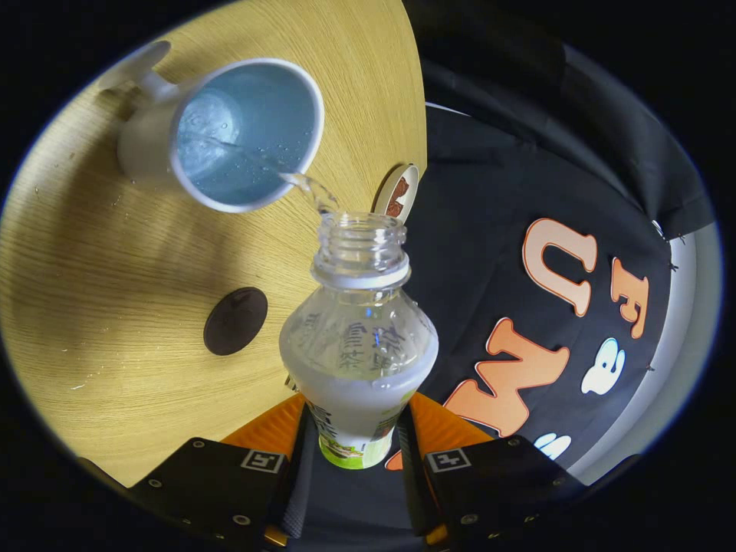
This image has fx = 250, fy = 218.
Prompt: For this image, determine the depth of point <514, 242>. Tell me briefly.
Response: That's 26.5 inches.

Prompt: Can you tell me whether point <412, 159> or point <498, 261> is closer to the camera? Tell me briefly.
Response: The nearer one is point <412, 159>.

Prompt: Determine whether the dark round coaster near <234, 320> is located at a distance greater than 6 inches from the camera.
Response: Yep

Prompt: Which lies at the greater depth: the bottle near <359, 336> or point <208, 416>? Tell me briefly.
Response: I think point <208, 416>.

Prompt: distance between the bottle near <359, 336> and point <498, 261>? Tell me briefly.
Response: Around 27.8 inches.

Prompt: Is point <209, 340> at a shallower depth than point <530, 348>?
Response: Yep

